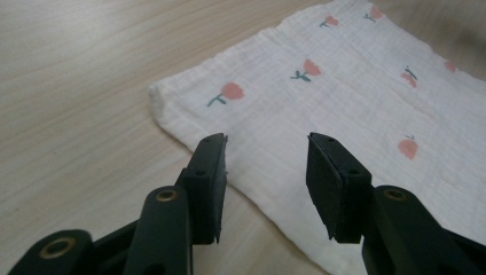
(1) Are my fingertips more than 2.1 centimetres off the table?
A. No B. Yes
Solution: B. Yes
